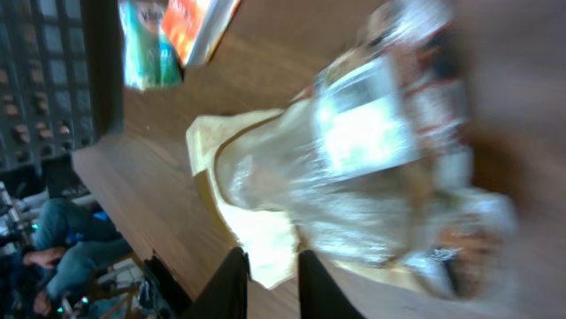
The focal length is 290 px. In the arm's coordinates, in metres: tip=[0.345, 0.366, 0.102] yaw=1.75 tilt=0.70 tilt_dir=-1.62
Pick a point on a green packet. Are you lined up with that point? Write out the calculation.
Green packet: pixel (152, 70)
Spot straight below the gripper: (393, 177)
Gap right in the image ≈ -0.216 m
Gap up in the image ≈ 0.064 m
Image right, in the arm's axes = (cos(yaw), sin(yaw)) = (cos(1.75), sin(1.75)) = (-0.178, 0.984)
Image up, in the arm's axes = (-sin(yaw), cos(yaw)) = (-0.984, -0.178)
Move = gap right × image right + gap up × image up = -0.216 × (-0.178, 0.984) + 0.064 × (-0.984, -0.178) = (-0.025, -0.224) m
Goal = tip + move = (0.345, 0.366) + (-0.025, -0.224) = (0.320, 0.142) m
Length of the move = √((-0.025)² + (-0.224)²) = 0.225 m
Lined up (within 0.02 m)? 0.225 ≥ 0.02, so no
